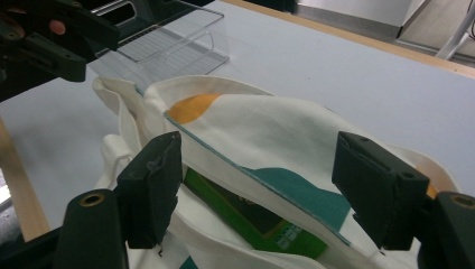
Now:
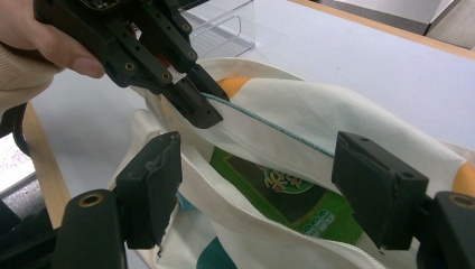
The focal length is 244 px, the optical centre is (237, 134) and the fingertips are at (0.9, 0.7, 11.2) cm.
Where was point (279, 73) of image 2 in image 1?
[250, 89]
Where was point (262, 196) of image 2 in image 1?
[235, 209]
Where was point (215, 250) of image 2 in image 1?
[190, 267]
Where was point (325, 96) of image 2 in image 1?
[289, 110]
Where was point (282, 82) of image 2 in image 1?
[250, 98]
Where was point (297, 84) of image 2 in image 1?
[263, 100]
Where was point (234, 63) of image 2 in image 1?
[208, 80]
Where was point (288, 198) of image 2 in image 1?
[260, 210]
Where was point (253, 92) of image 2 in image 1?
[223, 108]
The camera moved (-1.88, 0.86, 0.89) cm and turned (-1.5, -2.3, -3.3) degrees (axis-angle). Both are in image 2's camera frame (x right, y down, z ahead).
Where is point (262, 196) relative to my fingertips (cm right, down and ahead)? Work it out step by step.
In image 1: (235, 209)
Lens distortion: small
Without the rotation = (235, 209) rotated by (1.5, 2.3, 3.3) degrees = (241, 202)
Shift in x = 241 - 262 = -21 px
Pixels from centre = 241 - 237 = 4 px
Depth = (focal length * move right - pixels from centre * move ahead) / shift = (244 * (-1.88) - 4 * 0.89) / (-21) = (-458.72 - 3.56) / (-21) = -462.28 / (-21) = 22.0 cm
Right of the camera = (x - centre x) * depth / focal length = (262 - 237) * 22.0 / 244 = 2.3 cm
Down from the camera = (y - centre y) * depth / focal length = (196 - 134) * 22.0 / 244 = 5.6 cm
From the fingertips = (right, down, depth) - fingertips = (2.3, 5.6, 22.0) - (0.9, 0.7, 11.2) = (1.4, 4.9, 10.8) cm
If I closed now, would that point be between the fingertips? no
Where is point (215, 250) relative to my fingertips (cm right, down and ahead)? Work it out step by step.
In image 1: (190, 267)
Lens distortion: small
Without the rotation = (190, 267) rotated by (1.5, 2.3, 3.3) degrees = (193, 255)
Shift in x = 193 - 215 = -22 px
Pixels from centre = 193 - 237 = -44 px
Depth = (focal length * move right - pixels from centre * move ahead) / shift = (244 * (-1.88) - (-44) * 0.89) / (-22) = (-458.72 - (-39.16)) / (-22) = -419.56 / (-22) = 19.1 cm
Right of the camera = (x - centre x) * depth / focal length = (215 - 237) * 19.1 / 244 = -1.7 cm
Down from the camera = (y - centre y) * depth / focal length = (250 - 134) * 19.1 / 244 = 9.1 cm
From the fingertips = (right, down, depth) - fingertips = (-1.7, 9.1, 19.1) - (0.9, 0.7, 11.2) = (-2.6, 8.4, 7.9) cm
If I closed now, would that point be between the fingertips? no
